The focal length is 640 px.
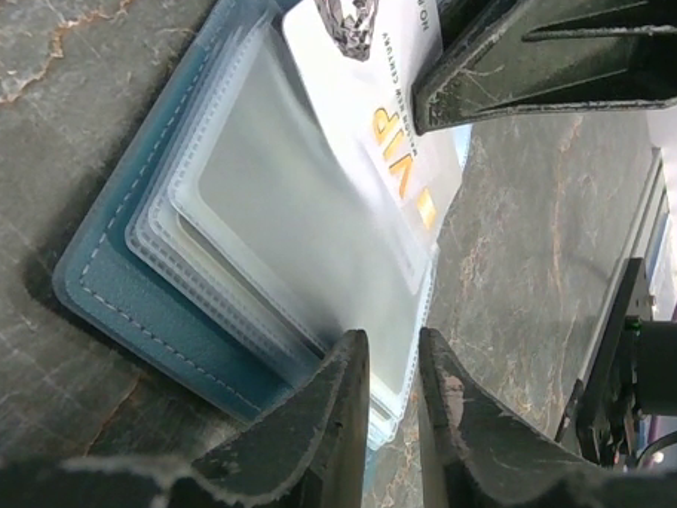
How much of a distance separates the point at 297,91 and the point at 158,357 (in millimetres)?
64

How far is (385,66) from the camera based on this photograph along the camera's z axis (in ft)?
0.528

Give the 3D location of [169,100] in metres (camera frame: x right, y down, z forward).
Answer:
(-0.031, -0.028, 0.123)

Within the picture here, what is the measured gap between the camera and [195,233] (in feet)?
0.371

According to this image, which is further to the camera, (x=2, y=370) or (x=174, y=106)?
(x=174, y=106)

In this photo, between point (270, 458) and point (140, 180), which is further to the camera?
point (140, 180)

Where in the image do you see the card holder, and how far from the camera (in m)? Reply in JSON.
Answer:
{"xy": [115, 284], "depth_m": 0.109}

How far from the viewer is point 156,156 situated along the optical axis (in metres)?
0.116

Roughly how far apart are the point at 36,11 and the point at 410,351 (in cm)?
11.7

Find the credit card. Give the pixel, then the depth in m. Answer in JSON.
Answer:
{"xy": [376, 70], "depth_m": 0.159}

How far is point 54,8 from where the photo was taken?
112 mm

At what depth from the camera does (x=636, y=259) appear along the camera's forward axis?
48.3 centimetres

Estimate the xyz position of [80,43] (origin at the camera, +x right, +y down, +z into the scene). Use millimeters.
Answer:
(-44, -36, 115)

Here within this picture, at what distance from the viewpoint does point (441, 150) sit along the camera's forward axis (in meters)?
0.198

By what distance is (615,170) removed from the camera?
454mm

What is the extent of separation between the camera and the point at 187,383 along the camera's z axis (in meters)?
0.123

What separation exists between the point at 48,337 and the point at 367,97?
0.298 feet

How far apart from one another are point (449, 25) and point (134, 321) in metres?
0.118
